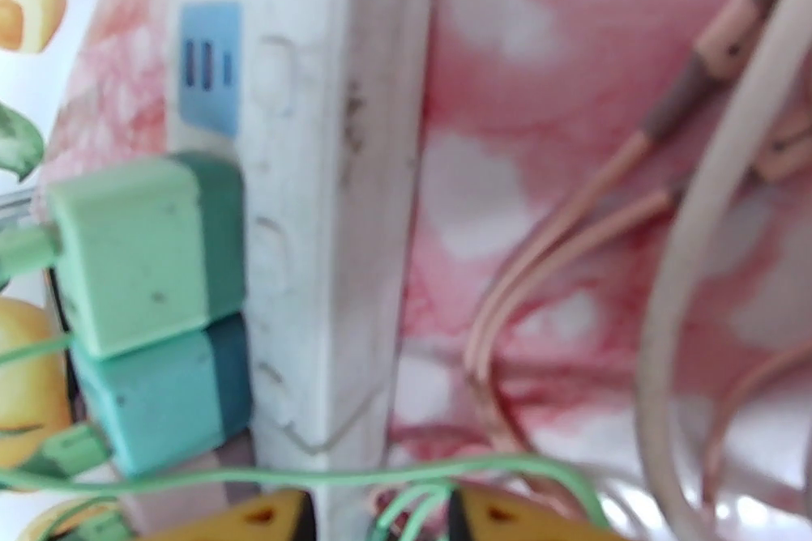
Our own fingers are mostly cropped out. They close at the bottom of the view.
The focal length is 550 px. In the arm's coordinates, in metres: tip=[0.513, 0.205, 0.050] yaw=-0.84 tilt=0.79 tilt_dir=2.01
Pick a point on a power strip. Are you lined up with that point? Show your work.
Power strip: at (297, 38)
Spot straight below the gripper: (527, 419)
Error right in the image ≈ -0.037 m
Error up in the image ≈ 0.085 m
Image right, in the arm's axes = (cos(yaw), sin(yaw)) = (cos(-0.84), sin(-0.84)) = (0.667, -0.745)
Image up, in the arm's axes = (-sin(yaw), cos(yaw)) = (0.745, 0.667)
Move = error right * image right + error up * image up = -0.037 * (0.667, -0.745) + 0.085 * (0.745, 0.667) = (0.039, 0.084) m
Target = tip + move = (0.513, 0.205) + (0.039, 0.084) = (0.552, 0.289) m
Length of the move = sqrt(0.039^2 + 0.084^2) = 0.093 m
Lined up (within 0.02 m)? 0.093 >= 0.02, so no
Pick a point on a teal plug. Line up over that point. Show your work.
Teal plug: at (150, 268)
Spot straight below the gripper: (527, 419)
Error right in the image ≈ -0.063 m
Error up in the image ≈ 0.038 m
Image right, in the arm's axes = (cos(yaw), sin(yaw)) = (cos(-0.84), sin(-0.84)) = (0.667, -0.745)
Image up, in the arm's axes = (-sin(yaw), cos(yaw)) = (0.745, 0.667)
Move = error right * image right + error up * image up = -0.063 * (0.667, -0.745) + 0.038 * (0.745, 0.667) = (-0.014, 0.072) m
Target = tip + move = (0.513, 0.205) + (-0.014, 0.072) = (0.499, 0.277) m
Length of the move = sqrt((-0.014)^2 + 0.072^2) = 0.073 m
Lined up before the move (within 0.02 m)? 0.073 >= 0.02, so no
